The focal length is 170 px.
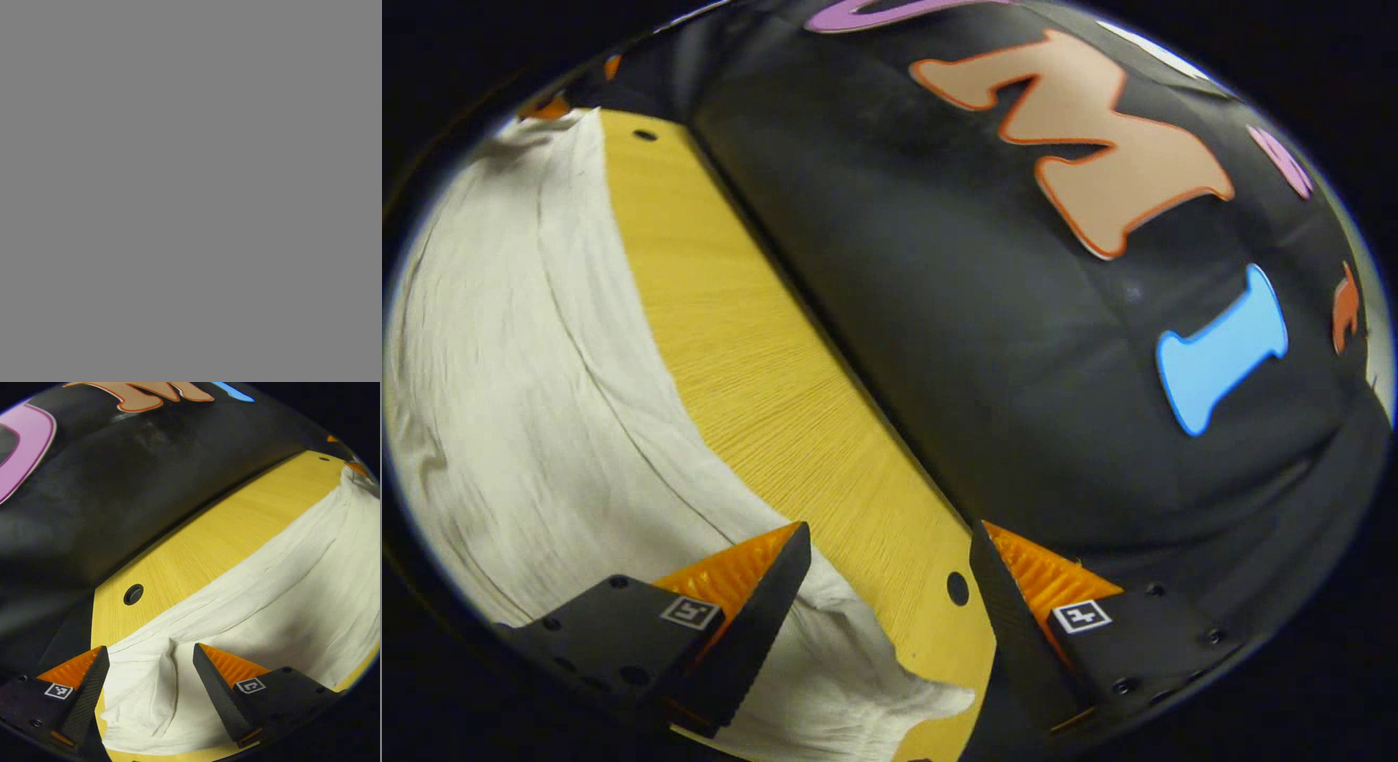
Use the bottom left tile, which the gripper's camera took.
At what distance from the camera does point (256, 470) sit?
382 mm

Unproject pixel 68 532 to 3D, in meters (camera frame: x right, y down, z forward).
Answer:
(-0.258, -0.102, 0.288)

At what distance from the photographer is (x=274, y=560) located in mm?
202

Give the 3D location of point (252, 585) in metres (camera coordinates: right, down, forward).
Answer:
(0.076, 0.018, 0.195)

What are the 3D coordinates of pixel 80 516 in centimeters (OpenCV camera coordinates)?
(-22.2, -13.8, 28.5)

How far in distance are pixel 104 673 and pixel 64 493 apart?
0.35m

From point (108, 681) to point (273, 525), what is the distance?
0.37m

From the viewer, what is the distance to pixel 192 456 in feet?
1.01

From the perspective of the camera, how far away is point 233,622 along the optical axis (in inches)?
6.90

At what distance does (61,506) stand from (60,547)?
0.366ft

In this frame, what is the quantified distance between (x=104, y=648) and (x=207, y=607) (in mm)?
129

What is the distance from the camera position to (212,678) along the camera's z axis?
92mm

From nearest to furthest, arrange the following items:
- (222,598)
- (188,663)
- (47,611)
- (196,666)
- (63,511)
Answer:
(196,666) < (188,663) < (222,598) < (63,511) < (47,611)

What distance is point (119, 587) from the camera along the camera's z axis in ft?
1.15

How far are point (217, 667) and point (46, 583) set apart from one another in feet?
1.45

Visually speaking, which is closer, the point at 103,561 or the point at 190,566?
the point at 190,566

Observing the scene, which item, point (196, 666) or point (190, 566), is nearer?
point (196, 666)

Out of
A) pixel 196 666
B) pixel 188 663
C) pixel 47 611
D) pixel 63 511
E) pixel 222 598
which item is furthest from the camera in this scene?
pixel 47 611

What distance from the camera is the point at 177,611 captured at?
222 millimetres

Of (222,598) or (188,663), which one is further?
(222,598)

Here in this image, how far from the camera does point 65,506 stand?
25.0cm

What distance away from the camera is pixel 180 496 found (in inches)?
14.29

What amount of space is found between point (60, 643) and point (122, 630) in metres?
0.33
